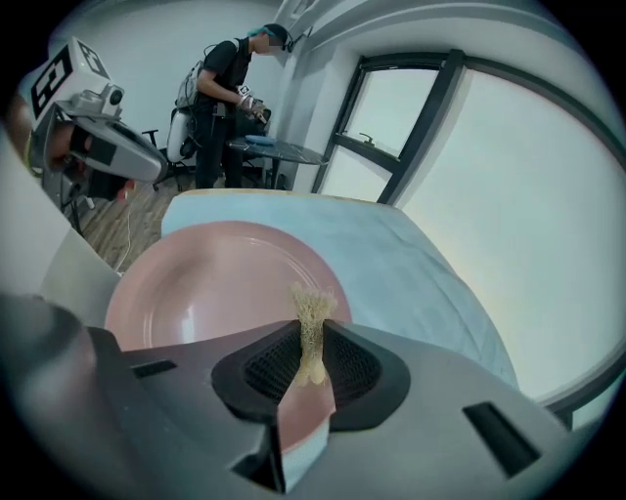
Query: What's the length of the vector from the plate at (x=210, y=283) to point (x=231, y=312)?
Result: Straight line: 44 mm.
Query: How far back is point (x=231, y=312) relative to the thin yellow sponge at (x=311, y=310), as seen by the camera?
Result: 35 mm.
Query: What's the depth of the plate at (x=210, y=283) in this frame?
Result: Looks like 156 mm.
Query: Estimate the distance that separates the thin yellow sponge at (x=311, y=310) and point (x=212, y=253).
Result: That's roughly 156 mm.
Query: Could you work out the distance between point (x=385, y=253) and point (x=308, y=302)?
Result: It comes to 268 mm.
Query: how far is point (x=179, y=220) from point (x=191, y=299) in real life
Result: It comes to 161 mm.
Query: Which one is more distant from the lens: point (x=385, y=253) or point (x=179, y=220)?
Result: Farther: point (x=385, y=253)
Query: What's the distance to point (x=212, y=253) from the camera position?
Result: It's about 178 mm away.
